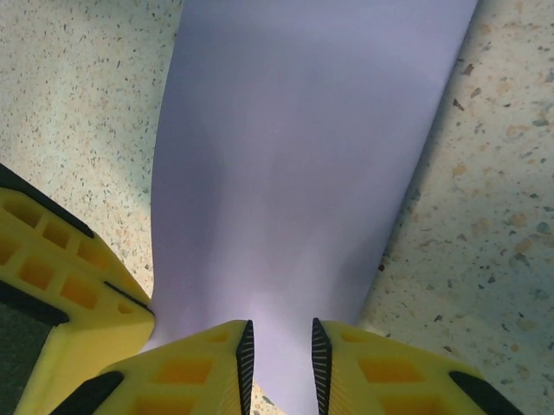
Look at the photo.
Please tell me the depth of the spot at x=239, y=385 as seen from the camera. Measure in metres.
0.069 m

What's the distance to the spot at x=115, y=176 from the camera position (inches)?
7.5 in

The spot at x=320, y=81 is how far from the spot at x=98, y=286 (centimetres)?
9.9 cm

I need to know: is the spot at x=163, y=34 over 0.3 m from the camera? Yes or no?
no

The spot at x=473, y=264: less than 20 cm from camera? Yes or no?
yes

